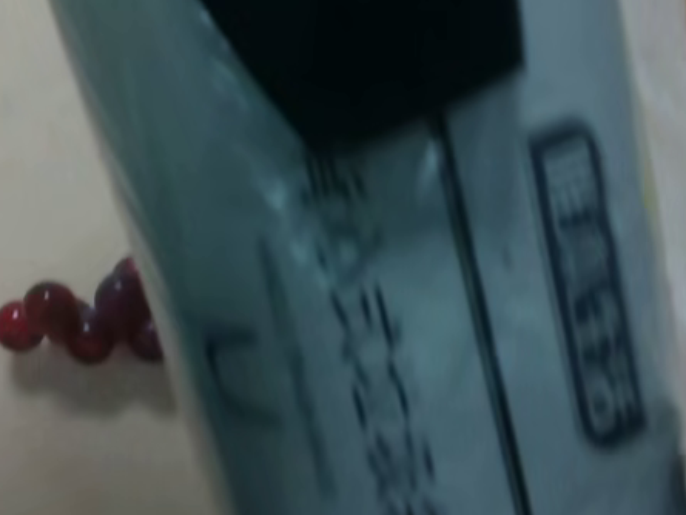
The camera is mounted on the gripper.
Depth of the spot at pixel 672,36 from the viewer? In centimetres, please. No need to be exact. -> Around 46 cm.
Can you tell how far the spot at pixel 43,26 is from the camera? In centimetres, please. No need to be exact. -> Around 42 cm.
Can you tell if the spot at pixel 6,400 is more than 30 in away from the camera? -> No.
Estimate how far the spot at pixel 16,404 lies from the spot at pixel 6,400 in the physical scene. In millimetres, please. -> Around 4 mm.
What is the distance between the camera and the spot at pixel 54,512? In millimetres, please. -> Around 348 mm.
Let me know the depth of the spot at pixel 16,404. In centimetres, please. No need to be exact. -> Around 36 cm.
